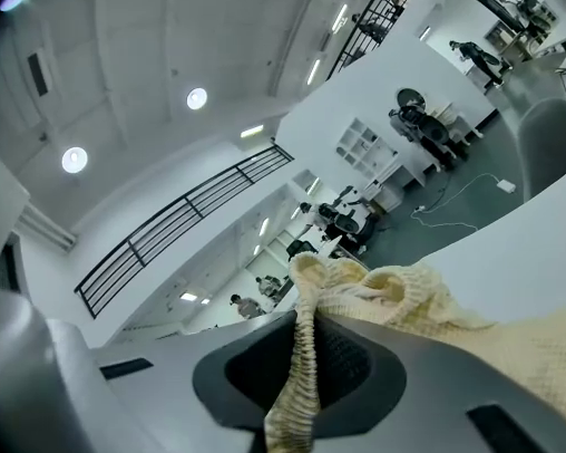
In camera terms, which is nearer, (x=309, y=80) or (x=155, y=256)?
(x=155, y=256)

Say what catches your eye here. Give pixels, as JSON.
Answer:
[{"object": "stretchy waistband", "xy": [299, 378]}]

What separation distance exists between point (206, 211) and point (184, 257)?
116.0 centimetres

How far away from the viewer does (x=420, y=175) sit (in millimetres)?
2514

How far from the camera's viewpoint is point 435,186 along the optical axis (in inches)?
78.91

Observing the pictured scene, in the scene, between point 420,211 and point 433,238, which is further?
point 420,211

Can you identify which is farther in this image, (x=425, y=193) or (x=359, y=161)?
(x=359, y=161)

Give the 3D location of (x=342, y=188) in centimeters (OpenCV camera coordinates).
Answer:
(156.4, -103.5, 421.6)

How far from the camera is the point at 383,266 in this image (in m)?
1.942

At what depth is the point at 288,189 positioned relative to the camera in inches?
175.43

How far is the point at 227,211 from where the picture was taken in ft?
11.907

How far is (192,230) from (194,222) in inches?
14.57

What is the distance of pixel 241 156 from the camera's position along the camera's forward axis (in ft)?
15.423

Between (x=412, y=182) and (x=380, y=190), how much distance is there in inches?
39.96

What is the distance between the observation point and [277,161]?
4.912 meters

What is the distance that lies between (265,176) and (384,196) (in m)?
2.894

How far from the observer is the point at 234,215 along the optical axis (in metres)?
3.628

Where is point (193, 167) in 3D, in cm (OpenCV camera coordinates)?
(-237.0, -151.9, 412.2)
